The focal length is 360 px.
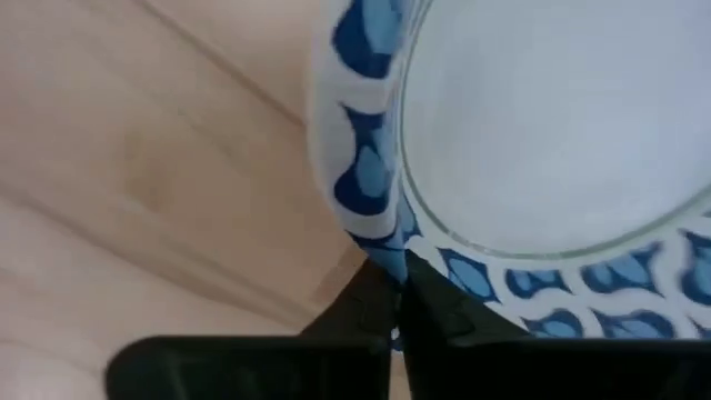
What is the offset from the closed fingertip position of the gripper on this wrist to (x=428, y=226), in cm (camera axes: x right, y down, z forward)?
(1.5, -0.9, 2.9)

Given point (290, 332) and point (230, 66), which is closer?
point (230, 66)

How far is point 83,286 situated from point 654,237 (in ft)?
0.753

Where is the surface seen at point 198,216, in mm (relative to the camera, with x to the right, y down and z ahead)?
(-57, 5, 127)

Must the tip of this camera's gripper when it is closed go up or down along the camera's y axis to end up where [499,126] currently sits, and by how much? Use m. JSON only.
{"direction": "up", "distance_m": 0.046}

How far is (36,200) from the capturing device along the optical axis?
0.117 meters

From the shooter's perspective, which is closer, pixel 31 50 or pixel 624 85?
pixel 31 50

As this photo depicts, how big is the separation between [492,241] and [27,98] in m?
0.167

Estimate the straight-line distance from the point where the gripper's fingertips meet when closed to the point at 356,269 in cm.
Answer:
3.7

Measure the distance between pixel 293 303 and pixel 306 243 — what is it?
26 millimetres

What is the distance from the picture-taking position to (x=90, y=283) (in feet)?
0.417

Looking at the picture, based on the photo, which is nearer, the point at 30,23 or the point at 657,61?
the point at 30,23

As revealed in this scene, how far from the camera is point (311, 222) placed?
0.136 meters

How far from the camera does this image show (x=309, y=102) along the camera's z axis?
123 mm

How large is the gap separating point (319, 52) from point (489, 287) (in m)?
0.109

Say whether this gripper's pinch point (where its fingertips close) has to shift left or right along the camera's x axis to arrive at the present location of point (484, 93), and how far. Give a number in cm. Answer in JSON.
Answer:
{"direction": "right", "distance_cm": 3.3}

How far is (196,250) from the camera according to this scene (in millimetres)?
131

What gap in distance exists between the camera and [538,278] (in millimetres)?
152

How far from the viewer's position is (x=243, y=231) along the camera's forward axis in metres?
0.132

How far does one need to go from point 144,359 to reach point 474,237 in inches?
5.09

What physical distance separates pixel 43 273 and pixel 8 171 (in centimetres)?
3.6

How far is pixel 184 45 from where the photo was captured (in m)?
0.112

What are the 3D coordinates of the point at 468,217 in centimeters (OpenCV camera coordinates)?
(4.3, 0.6, 14.3)

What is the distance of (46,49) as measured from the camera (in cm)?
10.6

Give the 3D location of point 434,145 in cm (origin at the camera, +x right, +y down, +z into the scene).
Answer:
(2.7, -2.0, 13.0)
